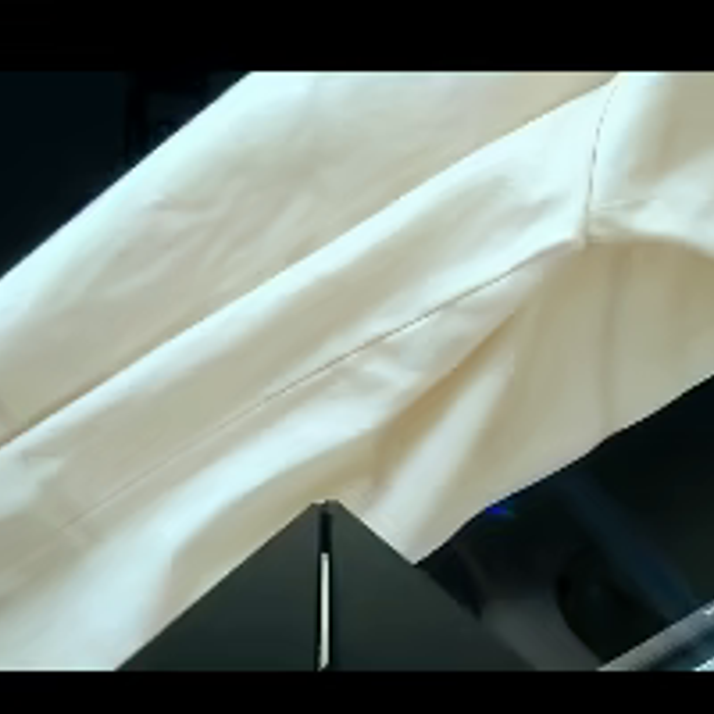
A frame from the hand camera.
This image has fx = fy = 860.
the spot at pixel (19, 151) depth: 25.0 centimeters
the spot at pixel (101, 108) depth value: 24.9 centimeters
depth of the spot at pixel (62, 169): 25.3 centimeters
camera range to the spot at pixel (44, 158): 25.1 centimeters
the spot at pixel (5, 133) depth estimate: 24.8 centimeters
